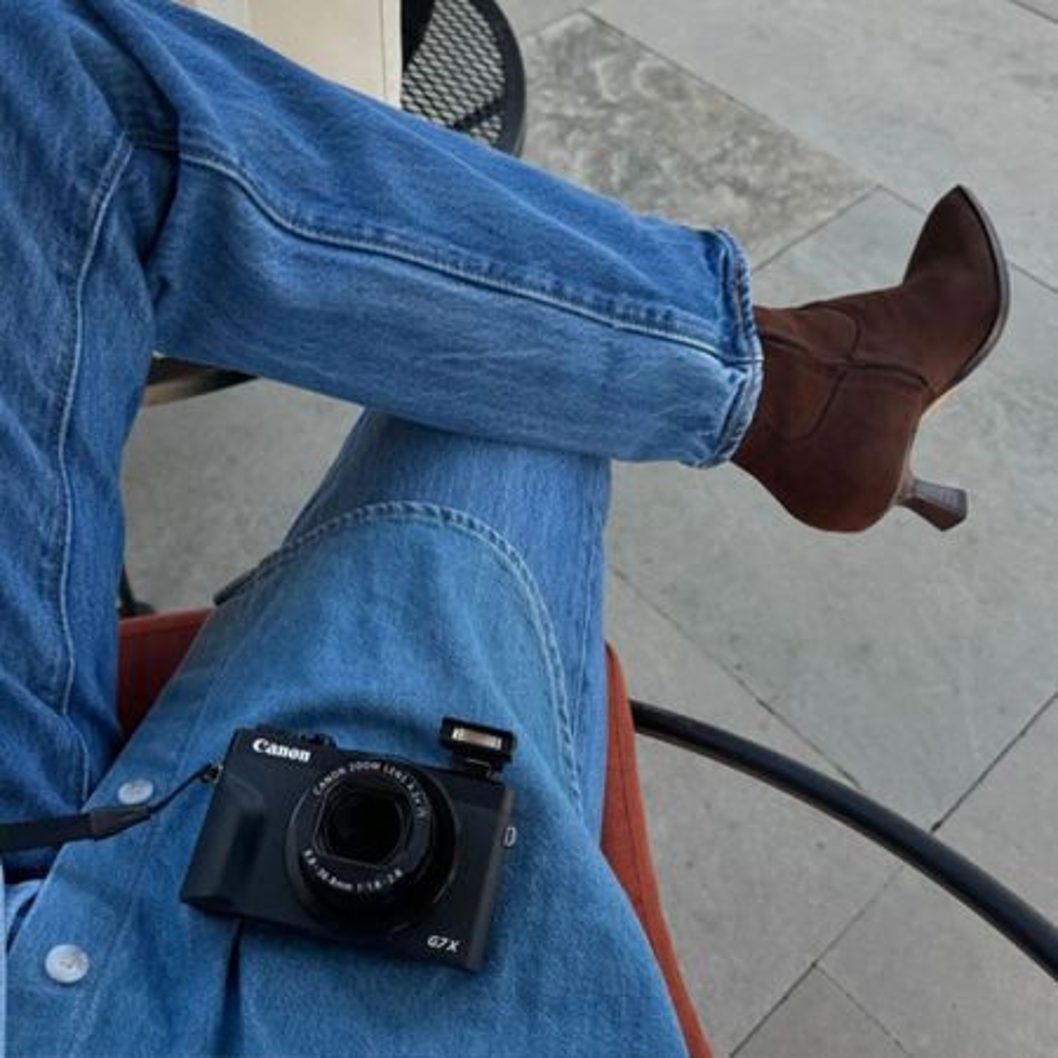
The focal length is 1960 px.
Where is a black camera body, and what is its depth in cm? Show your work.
Position in the image: (360, 840)
Edge pixels: (201, 833), (509, 845)
Apparent size = sqrt((509 - 201)**2 + (845 - 833)**2) = 308 px
True size ~ 11.2 cm
Distance from the camera = focal length * true size / apparent size = 1960 * 11.2 / 308 = 71.3 cm
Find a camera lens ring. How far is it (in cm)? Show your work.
Position in the image: (393, 866)
Edge pixels: (313, 911), (433, 779)
Apparent size = sqrt((433 - 313)**2 + (911 - 779)**2) = 178 px
True size ~ 6.4 cm
Distance from the camera = focal length * true size / apparent size = 1960 * 6.4 / 178 = 70.5 cm
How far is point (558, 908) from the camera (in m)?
0.719
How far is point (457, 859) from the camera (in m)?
0.716
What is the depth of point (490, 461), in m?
0.850
